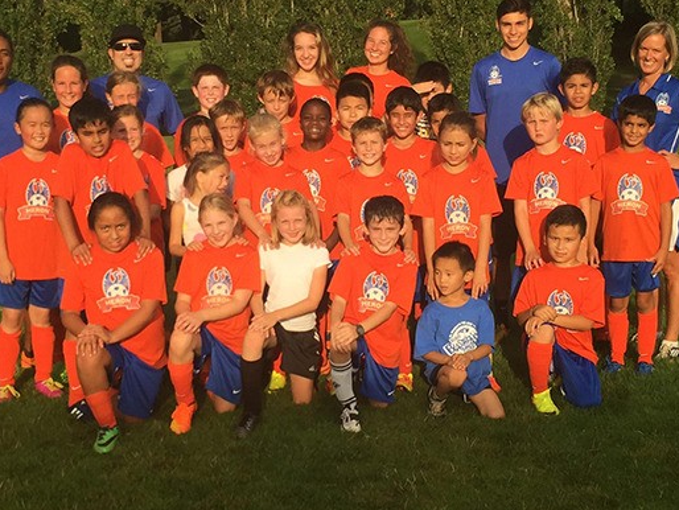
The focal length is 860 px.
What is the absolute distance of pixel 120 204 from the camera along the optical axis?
5.24 m

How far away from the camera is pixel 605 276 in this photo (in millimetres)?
6293

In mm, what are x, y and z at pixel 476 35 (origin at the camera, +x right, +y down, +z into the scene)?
(3899, -6273, 24465)

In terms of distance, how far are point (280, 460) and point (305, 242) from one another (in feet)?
4.80

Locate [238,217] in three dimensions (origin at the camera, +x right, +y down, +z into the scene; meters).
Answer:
(-0.71, -0.27, 6.05)

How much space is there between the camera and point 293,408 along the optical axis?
5.76m

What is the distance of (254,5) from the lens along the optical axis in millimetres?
24859

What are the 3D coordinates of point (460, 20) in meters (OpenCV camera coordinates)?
(3.45, -6.70, 24.50)

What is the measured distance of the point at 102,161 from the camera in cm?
579

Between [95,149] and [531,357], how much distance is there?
10.4 ft

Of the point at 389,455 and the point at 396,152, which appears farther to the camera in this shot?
the point at 396,152

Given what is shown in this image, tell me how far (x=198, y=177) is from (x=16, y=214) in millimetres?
1252

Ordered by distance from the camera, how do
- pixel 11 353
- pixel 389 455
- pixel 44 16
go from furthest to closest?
pixel 44 16 > pixel 11 353 > pixel 389 455

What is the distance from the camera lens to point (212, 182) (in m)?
5.96

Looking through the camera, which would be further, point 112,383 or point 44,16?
point 44,16

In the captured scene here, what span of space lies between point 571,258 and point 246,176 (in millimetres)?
2359

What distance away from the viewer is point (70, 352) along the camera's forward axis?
5.73m

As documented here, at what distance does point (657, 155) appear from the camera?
239 inches

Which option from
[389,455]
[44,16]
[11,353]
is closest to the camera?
[389,455]

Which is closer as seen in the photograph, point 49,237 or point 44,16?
point 49,237

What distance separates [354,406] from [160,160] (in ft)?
9.56

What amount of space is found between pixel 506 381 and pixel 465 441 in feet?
3.96

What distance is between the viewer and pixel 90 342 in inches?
203
